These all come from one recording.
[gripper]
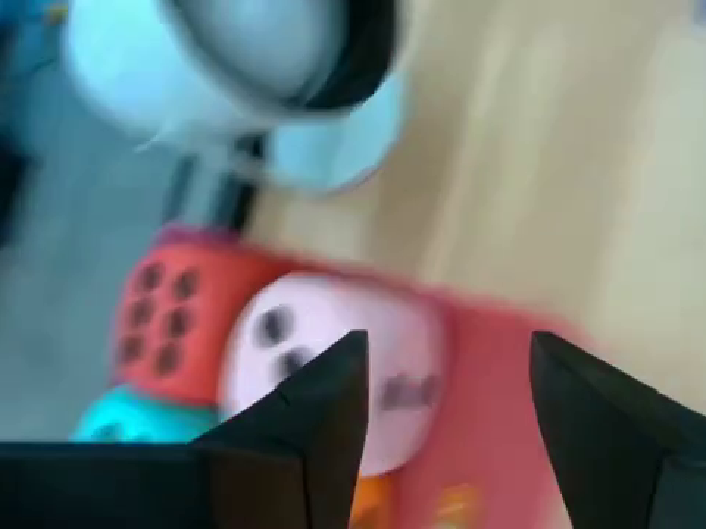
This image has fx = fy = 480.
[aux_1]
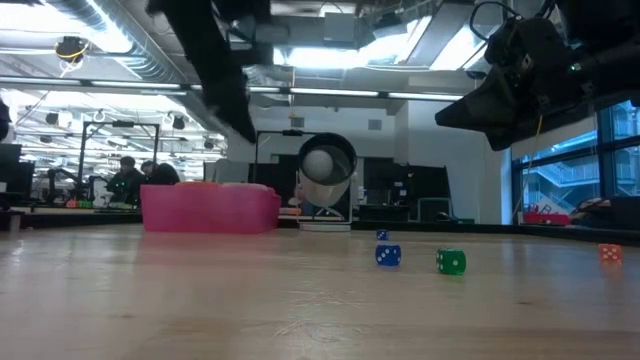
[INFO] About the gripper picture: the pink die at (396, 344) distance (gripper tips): 12.0 centimeters
